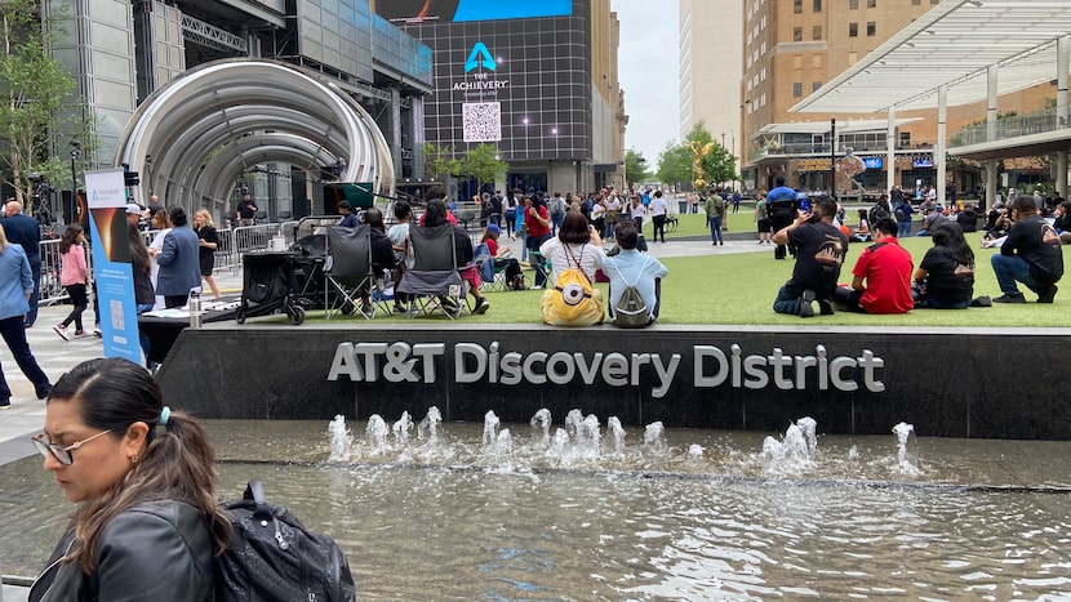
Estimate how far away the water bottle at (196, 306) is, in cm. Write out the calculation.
Edges: (194, 289), (197, 328)
True span ≈ 39.8 cm
Span in the image = √((197 - 194)² + (328 - 289)²) = 39 px
Focal length ≈ 950 px
Depth = focal length × true span / span in the image = 950 × 39.8 / 39 = 969.5 cm
